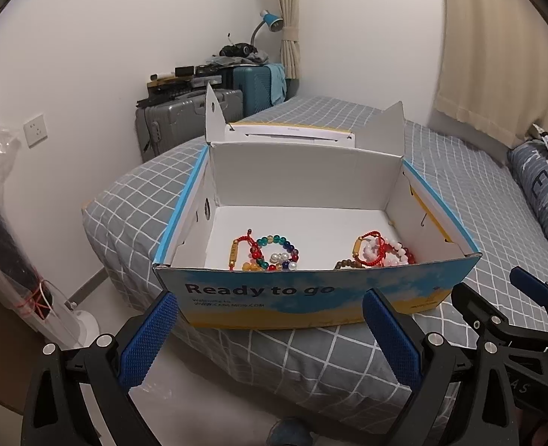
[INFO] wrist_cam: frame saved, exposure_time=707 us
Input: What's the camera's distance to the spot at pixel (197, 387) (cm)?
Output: Maybe 58.9 cm.
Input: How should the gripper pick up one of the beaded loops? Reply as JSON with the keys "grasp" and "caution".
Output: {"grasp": "pinch a few beads on one side of the loop and lift straight up", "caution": "pull gently so the string does not snap or catch on other pieces"}
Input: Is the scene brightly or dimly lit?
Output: Brightly lit
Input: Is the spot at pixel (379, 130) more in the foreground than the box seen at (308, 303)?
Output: No.
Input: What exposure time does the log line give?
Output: 707 us
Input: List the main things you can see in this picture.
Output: Open box, beaded items, bed, suitcases, lamp, curtains, gripper
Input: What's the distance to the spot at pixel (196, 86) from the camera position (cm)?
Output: About 83.4 cm from the camera.
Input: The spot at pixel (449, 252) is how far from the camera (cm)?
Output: The camera is 23.9 cm from the spot at pixel (449, 252).
